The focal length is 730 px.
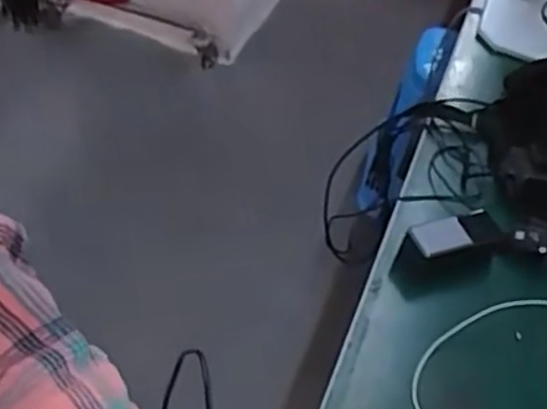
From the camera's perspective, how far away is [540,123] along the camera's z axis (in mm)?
1131

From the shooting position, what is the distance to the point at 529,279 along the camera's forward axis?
36.43 inches

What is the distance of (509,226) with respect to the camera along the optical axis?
39.18 inches

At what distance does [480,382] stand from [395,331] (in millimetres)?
118

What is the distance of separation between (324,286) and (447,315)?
733mm

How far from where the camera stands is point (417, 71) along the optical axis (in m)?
1.896

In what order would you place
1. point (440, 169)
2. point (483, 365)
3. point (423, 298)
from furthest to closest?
point (440, 169) > point (423, 298) > point (483, 365)

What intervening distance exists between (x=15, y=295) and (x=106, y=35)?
2.218 meters

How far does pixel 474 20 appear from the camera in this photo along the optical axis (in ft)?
4.678

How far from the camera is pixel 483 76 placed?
1.324 metres

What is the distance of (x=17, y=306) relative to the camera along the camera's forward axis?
380 millimetres

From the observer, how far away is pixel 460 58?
1354mm

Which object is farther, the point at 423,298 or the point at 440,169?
the point at 440,169

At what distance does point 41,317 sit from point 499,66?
3.701ft

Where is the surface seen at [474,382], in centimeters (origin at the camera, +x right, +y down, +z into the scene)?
(23.3, 20.6, 81.0)

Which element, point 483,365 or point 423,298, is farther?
point 423,298

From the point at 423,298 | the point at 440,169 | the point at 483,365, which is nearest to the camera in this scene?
the point at 483,365

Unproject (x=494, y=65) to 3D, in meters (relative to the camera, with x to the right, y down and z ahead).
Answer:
(0.409, -0.256, 1.327)

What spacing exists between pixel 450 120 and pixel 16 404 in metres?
0.934

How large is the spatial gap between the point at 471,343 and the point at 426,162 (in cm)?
33.3

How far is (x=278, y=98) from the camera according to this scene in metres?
2.528

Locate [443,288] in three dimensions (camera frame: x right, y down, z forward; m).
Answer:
(0.224, 0.110, 0.932)
